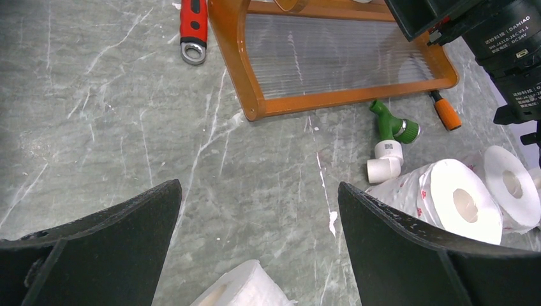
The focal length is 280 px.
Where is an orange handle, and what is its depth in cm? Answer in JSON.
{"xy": [450, 117], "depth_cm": 53.6}
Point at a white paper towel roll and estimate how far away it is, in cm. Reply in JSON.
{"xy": [440, 194], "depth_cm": 28.8}
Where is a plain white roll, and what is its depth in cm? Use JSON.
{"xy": [500, 170], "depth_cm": 35.6}
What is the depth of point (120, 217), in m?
0.090
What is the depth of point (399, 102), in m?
0.514
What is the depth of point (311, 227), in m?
0.341
